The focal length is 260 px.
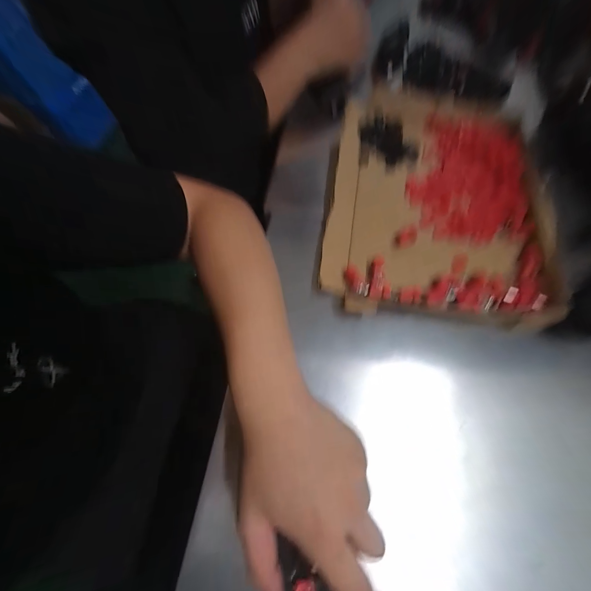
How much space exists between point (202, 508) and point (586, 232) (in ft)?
1.751

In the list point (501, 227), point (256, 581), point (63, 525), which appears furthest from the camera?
point (63, 525)

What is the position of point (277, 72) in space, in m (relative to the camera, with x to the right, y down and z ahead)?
(-0.027, -0.336, 0.387)

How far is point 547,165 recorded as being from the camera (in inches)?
14.30

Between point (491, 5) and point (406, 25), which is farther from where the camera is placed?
point (491, 5)

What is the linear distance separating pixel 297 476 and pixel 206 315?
0.440 metres

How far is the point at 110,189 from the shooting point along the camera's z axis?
1.137 ft

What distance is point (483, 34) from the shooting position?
545 millimetres

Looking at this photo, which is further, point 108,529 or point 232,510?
point 108,529

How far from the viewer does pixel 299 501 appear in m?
0.166

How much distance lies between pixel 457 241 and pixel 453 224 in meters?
0.028

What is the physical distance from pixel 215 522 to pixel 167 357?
0.397 m

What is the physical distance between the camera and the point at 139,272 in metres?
0.481

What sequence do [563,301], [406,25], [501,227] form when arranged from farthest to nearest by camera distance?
1. [406,25]
2. [501,227]
3. [563,301]

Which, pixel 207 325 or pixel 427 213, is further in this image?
pixel 207 325

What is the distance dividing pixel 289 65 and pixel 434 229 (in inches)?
12.76

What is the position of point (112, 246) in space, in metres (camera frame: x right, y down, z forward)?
(-0.307, -0.083, 0.432)

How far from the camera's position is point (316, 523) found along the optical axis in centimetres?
16.0

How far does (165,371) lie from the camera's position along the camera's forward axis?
0.559 meters

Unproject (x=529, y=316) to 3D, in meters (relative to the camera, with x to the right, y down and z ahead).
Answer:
(0.252, 0.023, 0.277)

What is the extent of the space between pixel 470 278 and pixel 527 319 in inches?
2.75

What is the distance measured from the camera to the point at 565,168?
365mm

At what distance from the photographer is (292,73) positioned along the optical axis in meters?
0.402
